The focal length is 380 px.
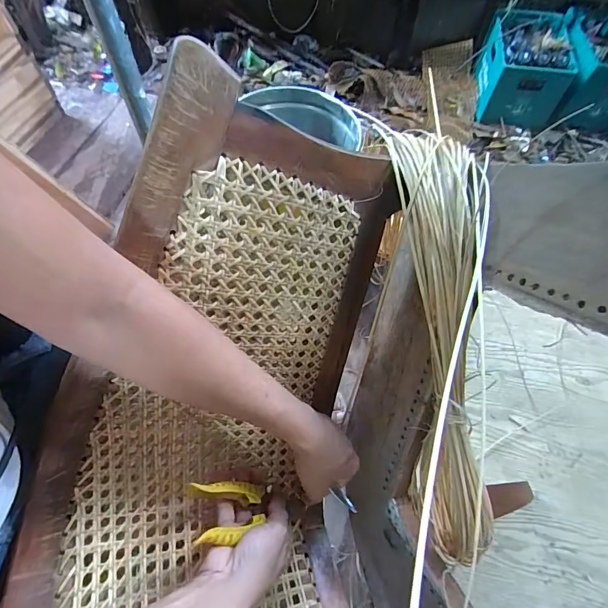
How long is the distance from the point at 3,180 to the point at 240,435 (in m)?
0.328

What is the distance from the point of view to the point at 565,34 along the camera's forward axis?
1.537 m

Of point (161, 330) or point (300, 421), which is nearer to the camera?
point (161, 330)

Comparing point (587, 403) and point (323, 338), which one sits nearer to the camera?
point (323, 338)

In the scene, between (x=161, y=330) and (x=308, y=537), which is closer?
(x=161, y=330)

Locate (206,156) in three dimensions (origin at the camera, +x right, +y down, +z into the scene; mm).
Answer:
(-82, -124, 315)

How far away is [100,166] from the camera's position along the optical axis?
1184mm

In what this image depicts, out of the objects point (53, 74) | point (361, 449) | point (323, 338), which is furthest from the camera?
point (53, 74)

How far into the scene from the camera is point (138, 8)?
178.4cm

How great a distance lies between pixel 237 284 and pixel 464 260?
0.213 metres

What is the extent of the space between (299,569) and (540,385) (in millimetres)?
675

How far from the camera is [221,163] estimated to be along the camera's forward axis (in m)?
0.322

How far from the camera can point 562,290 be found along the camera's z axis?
0.295m

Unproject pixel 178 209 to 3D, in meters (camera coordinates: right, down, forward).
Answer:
(-0.106, -0.080, 0.316)

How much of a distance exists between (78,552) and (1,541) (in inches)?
2.70

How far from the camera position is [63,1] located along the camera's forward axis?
1948mm

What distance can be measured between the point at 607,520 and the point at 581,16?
191.0 centimetres

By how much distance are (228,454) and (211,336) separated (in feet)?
0.633

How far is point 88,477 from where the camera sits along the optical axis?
385 mm

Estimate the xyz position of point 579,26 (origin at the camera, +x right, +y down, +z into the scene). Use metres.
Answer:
(1.131, -1.140, 1.542)

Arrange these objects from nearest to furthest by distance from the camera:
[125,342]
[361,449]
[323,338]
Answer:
[125,342]
[323,338]
[361,449]

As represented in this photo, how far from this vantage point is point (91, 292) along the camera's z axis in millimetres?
247

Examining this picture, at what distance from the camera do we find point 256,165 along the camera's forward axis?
33.3 cm
